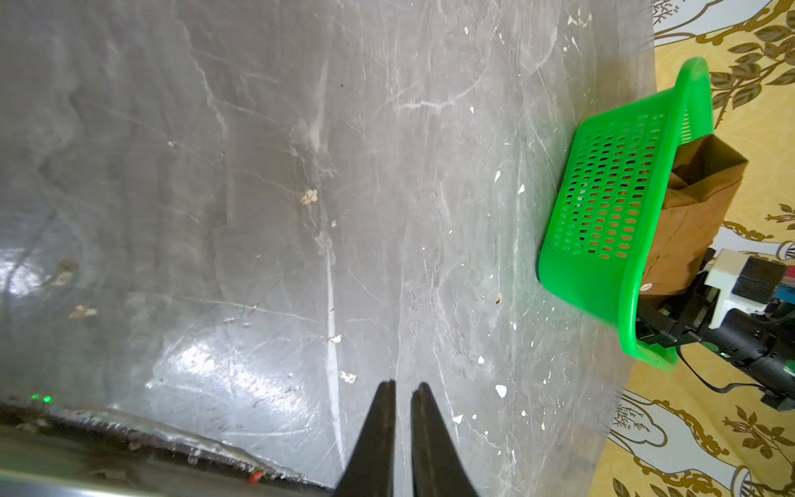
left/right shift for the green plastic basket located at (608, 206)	right 20.2 cm
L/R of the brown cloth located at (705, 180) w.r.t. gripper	right
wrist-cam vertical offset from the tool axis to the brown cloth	up 1.2 cm
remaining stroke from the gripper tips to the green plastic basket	19.0 cm
